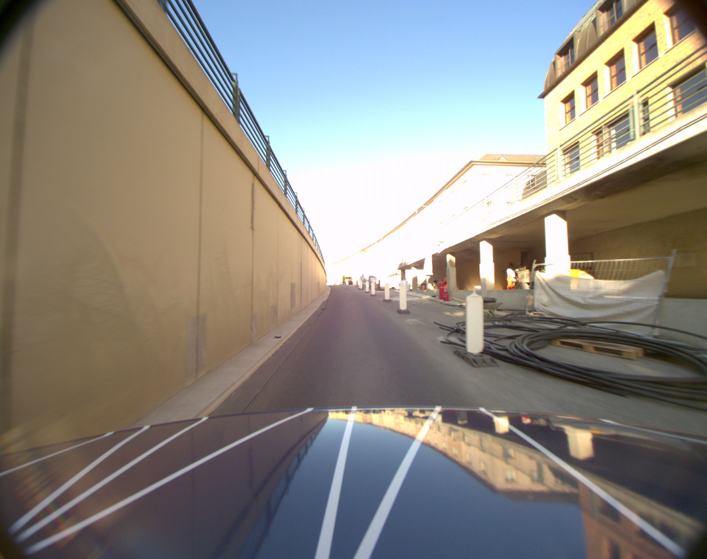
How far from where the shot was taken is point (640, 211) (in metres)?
7.99

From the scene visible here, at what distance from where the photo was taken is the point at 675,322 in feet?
16.5

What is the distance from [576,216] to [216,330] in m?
11.3

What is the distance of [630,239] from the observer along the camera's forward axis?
10050mm

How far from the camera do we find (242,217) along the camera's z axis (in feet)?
17.0

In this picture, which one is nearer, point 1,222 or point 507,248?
point 1,222

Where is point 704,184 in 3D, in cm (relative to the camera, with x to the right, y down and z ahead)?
(845, -235, 599)

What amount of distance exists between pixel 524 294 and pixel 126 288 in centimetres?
1110

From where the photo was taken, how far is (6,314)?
1.64m

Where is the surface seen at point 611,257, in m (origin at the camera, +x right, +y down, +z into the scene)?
(11.16, -1.09, 10.80)

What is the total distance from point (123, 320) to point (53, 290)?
2.22 feet

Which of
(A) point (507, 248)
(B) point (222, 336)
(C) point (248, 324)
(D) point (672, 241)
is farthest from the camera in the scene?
(A) point (507, 248)

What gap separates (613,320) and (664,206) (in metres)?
4.55

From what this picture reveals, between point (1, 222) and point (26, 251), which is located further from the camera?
point (26, 251)

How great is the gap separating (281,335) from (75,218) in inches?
215

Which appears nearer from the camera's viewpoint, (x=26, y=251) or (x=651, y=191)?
(x=26, y=251)

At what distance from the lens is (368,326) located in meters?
8.47

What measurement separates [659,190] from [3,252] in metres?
11.3

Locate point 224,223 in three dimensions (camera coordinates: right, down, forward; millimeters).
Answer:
(-2349, -1051, 4466)

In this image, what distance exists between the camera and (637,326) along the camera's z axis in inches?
222

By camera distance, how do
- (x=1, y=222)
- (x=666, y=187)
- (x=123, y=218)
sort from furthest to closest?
(x=666, y=187)
(x=123, y=218)
(x=1, y=222)

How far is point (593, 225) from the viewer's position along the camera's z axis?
9.68 m

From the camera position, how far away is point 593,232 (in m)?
10.9
